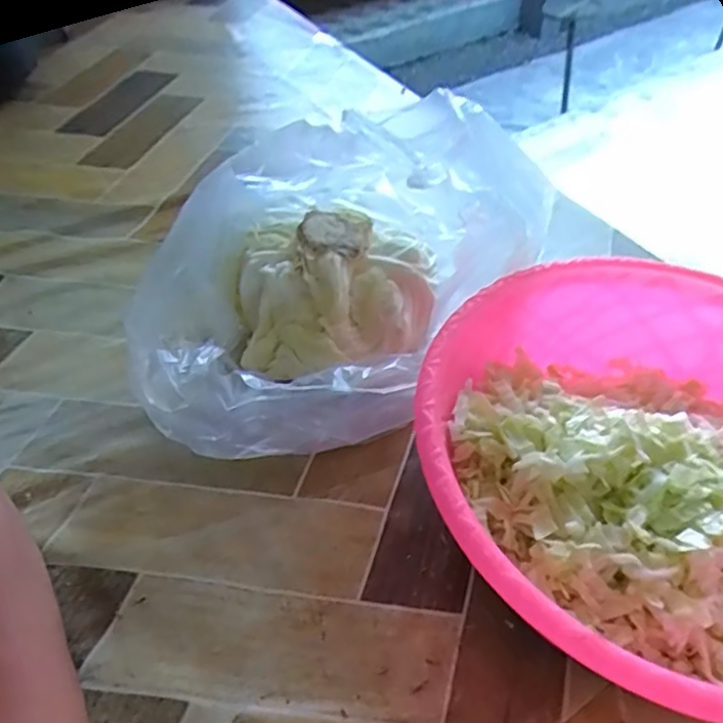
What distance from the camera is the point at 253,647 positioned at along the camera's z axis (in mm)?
304

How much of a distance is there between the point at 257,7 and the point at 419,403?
71.9 centimetres

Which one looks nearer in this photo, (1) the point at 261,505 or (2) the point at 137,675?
(2) the point at 137,675

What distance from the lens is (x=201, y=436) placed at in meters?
0.329

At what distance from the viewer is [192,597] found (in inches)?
12.46

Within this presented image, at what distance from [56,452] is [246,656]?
16.3cm

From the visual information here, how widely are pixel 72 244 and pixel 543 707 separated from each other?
1.450 ft

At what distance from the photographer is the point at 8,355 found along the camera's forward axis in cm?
41.4

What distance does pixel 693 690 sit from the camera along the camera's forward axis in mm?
217

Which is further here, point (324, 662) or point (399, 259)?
point (399, 259)

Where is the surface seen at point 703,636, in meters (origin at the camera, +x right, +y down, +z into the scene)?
(0.149, 0.120, 0.280)

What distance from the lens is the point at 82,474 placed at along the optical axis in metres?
0.359

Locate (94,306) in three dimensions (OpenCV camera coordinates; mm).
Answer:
(-188, -39, 453)

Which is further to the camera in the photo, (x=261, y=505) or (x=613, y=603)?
(x=261, y=505)

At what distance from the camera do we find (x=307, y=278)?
0.359 m

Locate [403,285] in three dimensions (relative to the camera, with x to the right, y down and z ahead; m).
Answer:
(0.026, -0.046, 0.389)

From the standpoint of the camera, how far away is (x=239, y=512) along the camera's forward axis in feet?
1.154

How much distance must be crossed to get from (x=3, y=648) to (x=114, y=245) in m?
0.326

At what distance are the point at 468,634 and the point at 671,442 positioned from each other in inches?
5.35

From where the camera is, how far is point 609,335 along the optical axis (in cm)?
39.7

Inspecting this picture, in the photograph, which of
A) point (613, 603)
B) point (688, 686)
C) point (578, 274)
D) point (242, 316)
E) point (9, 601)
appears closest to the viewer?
point (688, 686)

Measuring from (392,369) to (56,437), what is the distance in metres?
0.201

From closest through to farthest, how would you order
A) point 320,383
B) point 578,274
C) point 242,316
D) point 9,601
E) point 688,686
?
point 688,686, point 9,601, point 320,383, point 578,274, point 242,316
